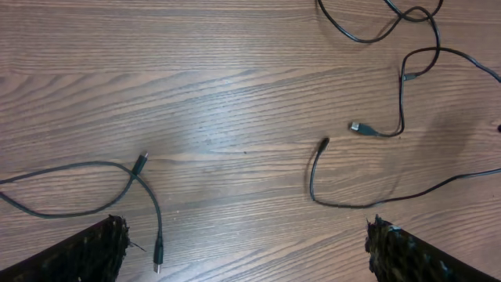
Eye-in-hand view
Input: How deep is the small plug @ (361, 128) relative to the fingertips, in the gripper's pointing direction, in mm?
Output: 343
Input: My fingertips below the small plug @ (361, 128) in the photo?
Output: yes
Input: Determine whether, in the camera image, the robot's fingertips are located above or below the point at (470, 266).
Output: above
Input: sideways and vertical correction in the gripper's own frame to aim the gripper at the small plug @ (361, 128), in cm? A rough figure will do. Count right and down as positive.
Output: 19, 11
